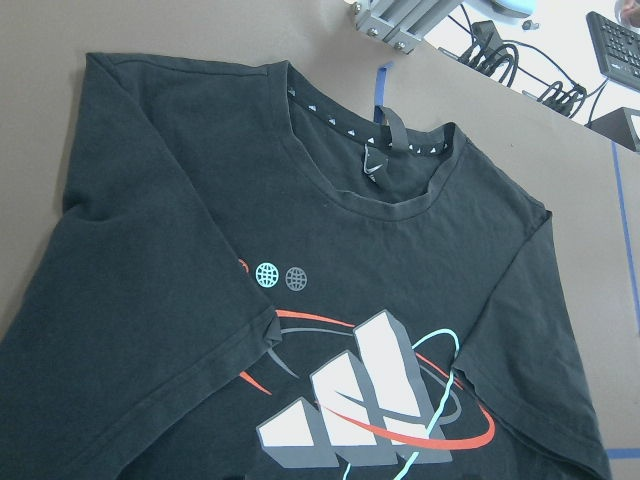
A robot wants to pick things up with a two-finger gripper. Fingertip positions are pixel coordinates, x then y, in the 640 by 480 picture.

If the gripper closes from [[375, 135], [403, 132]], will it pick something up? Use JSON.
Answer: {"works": true}

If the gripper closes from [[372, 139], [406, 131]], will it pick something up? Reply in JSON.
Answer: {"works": true}

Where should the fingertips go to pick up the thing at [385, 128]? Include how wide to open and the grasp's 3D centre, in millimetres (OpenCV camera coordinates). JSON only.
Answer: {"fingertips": [[368, 140], [410, 130]], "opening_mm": 55, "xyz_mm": [64, -98, 425]}

